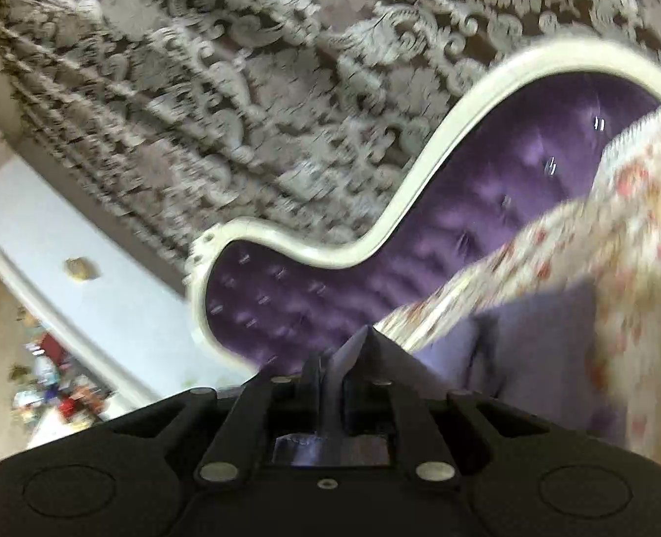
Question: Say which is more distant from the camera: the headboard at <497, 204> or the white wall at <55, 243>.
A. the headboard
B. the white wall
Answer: B. the white wall

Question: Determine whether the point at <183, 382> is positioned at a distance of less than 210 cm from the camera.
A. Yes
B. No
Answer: A. Yes

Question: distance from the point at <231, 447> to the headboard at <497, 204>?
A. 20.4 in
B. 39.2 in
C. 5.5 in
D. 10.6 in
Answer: A. 20.4 in

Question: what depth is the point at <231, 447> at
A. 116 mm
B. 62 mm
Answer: B. 62 mm

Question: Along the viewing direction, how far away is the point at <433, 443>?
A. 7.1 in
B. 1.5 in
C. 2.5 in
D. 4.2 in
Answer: C. 2.5 in

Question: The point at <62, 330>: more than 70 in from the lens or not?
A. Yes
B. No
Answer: B. No

